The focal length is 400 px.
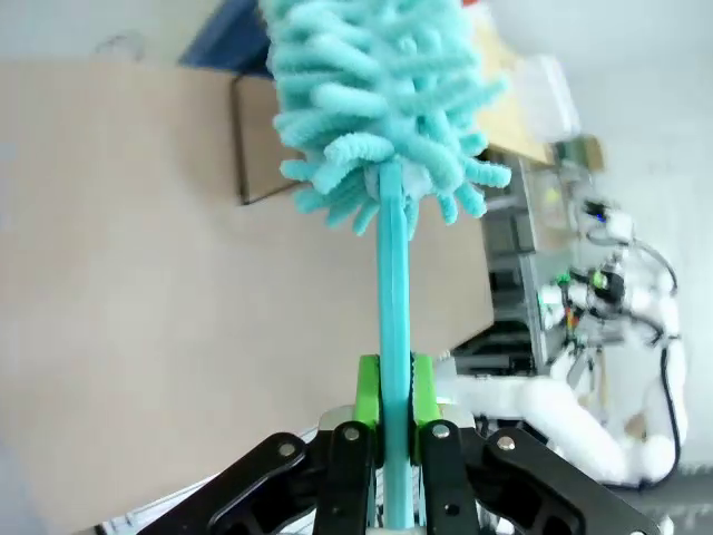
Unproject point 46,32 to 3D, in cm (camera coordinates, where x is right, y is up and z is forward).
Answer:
(-112.5, 87.1, 95.1)

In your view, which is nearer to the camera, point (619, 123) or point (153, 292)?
point (153, 292)

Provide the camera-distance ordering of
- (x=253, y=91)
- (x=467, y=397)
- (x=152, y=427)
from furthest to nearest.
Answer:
(x=467, y=397) > (x=253, y=91) > (x=152, y=427)

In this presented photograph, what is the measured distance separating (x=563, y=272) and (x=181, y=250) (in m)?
2.414

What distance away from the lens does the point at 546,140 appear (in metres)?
0.573

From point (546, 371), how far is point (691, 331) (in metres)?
1.991

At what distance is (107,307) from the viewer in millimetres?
436

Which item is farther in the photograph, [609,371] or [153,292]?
[609,371]

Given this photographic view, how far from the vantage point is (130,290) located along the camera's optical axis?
18.19 inches

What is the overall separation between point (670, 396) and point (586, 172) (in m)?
2.066

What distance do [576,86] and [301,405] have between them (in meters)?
3.765

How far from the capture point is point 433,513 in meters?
0.076

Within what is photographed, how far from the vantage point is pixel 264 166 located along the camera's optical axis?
630 mm

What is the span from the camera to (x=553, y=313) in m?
2.006

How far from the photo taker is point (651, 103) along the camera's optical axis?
2.614 metres

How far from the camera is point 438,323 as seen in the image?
963 mm

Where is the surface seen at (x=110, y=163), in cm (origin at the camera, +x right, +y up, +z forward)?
(-32.1, 14.4, 44.6)

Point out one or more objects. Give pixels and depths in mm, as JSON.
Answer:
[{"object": "fluffy blue duster", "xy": [379, 99], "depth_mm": 120}]
